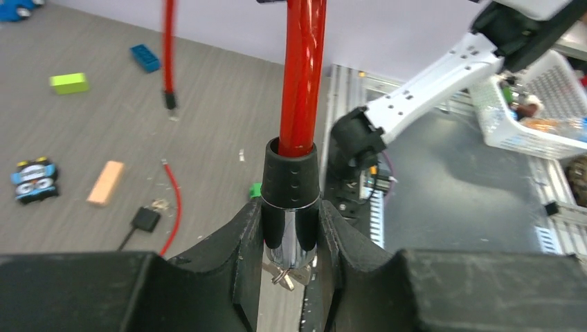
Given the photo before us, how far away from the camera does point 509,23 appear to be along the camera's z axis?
39.2 cm

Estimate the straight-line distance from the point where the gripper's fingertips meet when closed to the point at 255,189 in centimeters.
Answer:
36.3

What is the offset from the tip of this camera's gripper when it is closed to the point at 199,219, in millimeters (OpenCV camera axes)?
(-151, 68, 339)

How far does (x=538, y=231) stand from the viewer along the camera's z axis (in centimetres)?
61.3

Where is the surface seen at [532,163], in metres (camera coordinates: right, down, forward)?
(0.580, -0.008, 0.717)

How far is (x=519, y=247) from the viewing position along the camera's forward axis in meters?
0.583

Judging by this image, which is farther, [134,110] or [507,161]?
[507,161]

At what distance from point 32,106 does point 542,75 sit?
1.224 meters

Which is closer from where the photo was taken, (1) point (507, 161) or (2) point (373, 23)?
(2) point (373, 23)

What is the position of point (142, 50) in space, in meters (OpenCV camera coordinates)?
(-0.320, -0.246, 0.628)

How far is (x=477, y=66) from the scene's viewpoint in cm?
41.0

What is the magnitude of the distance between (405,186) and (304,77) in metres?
0.560

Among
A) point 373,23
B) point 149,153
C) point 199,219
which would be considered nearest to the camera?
point 199,219

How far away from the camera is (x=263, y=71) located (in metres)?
0.701

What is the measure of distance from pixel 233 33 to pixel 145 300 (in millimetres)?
760

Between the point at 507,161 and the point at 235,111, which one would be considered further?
the point at 507,161

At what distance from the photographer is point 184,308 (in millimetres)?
46

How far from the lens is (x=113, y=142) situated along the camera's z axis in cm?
52.8

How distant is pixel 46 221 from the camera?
440 millimetres

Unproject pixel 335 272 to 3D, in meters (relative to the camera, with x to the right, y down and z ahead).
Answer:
(0.009, 0.024, 0.067)

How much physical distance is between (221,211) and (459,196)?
483 mm

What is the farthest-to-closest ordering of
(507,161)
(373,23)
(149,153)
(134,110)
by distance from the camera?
(507,161), (373,23), (134,110), (149,153)

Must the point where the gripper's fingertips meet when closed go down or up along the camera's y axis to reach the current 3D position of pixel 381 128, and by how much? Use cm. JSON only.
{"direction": "up", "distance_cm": 7.6}

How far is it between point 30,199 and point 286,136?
0.518m

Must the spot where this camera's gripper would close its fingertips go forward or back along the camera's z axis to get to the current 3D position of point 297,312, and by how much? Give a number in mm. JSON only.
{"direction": "forward", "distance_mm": 296}

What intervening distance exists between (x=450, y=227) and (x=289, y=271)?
0.541 meters

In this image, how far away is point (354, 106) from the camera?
0.698 m
